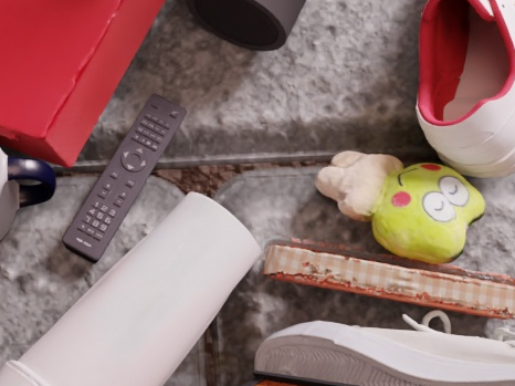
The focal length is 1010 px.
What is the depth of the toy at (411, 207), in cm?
71.9
